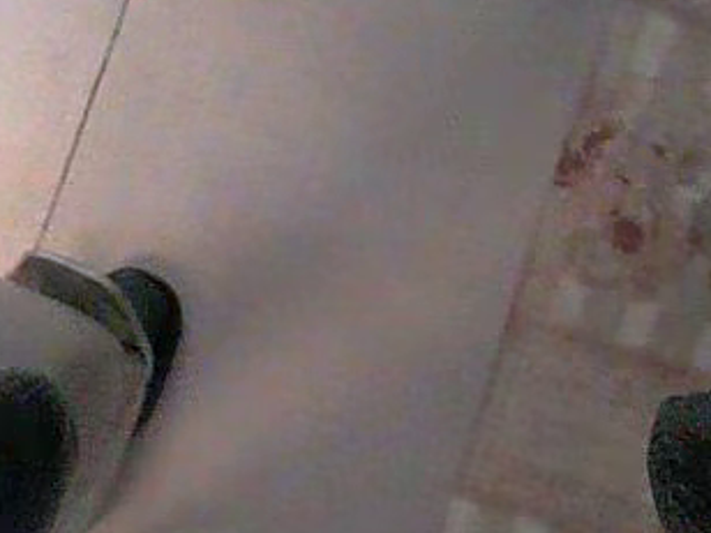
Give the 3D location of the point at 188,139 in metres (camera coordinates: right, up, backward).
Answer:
(-0.105, 0.079, -0.584)

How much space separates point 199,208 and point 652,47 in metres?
0.301

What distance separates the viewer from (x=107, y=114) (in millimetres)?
578

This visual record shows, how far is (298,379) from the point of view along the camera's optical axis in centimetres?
59.7

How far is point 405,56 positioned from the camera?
0.597 metres

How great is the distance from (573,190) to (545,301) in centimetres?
7.2

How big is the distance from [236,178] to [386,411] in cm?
17.7

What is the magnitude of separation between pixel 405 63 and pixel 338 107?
0.050m

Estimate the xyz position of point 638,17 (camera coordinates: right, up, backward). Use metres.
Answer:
(0.175, 0.155, -0.611)

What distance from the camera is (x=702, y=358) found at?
2.034 ft

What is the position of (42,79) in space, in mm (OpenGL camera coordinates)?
(-194, 116, -573)

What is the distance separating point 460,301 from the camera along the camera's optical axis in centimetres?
60.7

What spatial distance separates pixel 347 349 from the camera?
600mm

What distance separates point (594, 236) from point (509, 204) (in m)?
0.058

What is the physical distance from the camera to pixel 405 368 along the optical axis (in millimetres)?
604

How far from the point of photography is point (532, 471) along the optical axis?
2.009 ft

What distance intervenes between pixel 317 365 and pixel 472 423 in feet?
0.352

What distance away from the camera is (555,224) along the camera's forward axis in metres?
0.610
